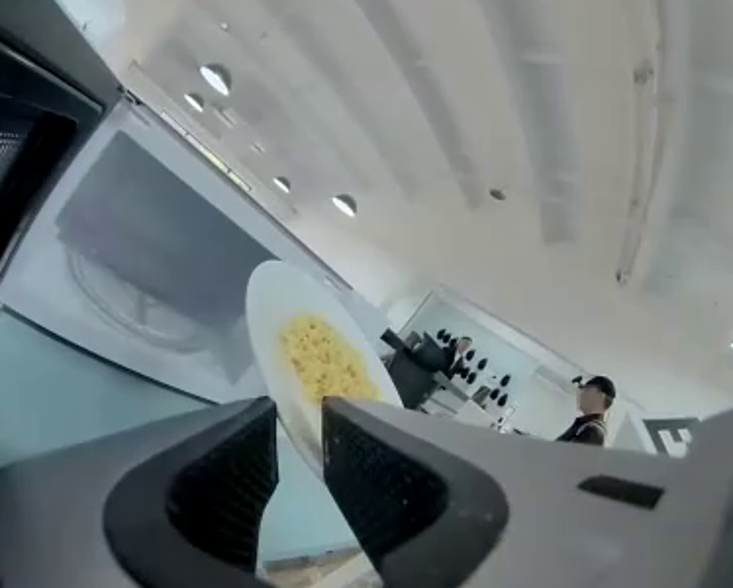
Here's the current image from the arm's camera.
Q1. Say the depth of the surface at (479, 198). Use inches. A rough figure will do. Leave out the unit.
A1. 187

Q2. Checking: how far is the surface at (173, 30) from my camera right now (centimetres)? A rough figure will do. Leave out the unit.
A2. 297

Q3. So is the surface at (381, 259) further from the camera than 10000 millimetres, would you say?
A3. No

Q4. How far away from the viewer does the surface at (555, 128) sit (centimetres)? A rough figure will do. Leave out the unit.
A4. 272

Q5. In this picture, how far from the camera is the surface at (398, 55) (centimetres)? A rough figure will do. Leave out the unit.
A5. 298

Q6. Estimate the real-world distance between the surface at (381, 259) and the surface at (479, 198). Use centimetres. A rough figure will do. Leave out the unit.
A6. 220

